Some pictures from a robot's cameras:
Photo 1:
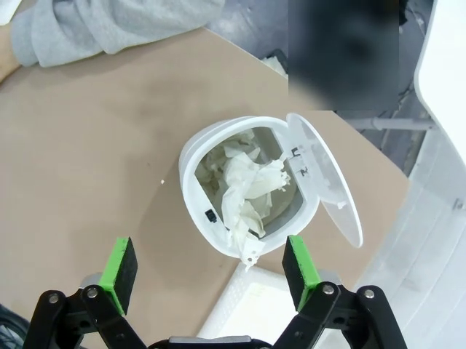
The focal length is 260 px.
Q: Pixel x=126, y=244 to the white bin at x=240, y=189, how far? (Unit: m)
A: They're about 0.16 meters apart.
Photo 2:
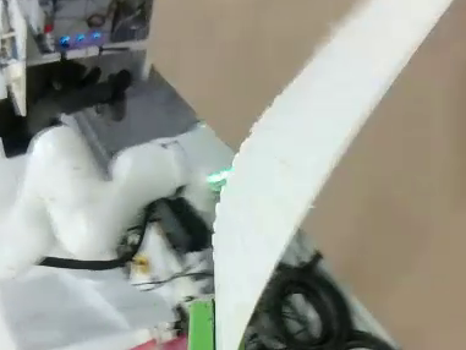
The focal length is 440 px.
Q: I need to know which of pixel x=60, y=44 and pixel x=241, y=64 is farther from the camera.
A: That would be pixel x=60, y=44.
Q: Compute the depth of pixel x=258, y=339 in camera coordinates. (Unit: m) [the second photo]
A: That's 1.00 meters.
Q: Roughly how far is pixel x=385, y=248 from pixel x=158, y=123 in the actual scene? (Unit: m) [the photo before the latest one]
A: About 1.55 meters apart.
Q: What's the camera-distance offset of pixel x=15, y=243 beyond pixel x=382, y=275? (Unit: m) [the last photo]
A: by 0.25 meters
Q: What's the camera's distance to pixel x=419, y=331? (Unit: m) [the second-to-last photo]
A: The camera is 0.92 meters from pixel x=419, y=331.
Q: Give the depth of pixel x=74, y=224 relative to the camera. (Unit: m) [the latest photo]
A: Depth: 0.69 meters.
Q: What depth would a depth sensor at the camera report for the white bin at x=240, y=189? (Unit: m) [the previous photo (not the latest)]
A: Roughly 0.27 meters.
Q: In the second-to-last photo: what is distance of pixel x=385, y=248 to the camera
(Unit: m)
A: Estimated at 1.39 meters.
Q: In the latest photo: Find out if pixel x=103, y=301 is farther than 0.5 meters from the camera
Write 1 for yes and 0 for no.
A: 1
